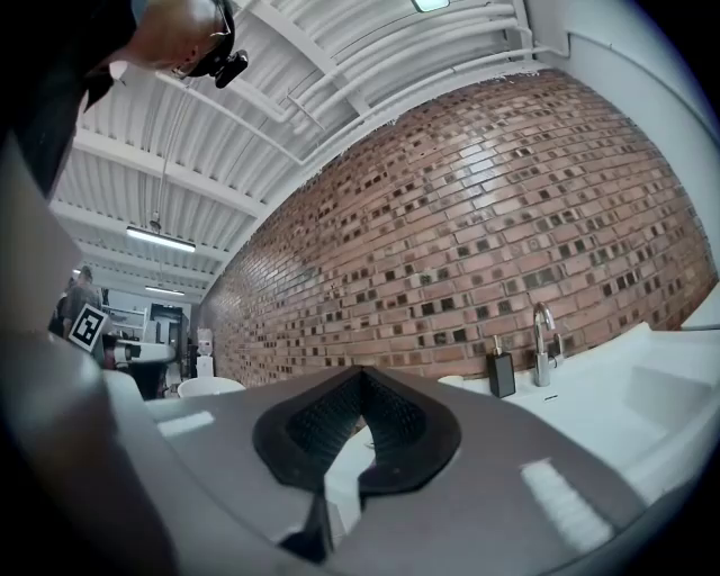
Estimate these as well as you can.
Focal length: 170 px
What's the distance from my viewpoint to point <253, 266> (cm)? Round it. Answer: Looks like 172 centimeters.
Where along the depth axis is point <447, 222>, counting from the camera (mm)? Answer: The depth is 653 millimeters.
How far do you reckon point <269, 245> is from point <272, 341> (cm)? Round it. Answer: About 94 centimeters, straight-line.
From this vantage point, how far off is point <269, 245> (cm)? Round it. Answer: That's 156 centimeters.
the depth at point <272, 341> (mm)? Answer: About 1223 millimeters from the camera.
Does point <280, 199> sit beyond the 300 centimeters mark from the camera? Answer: no
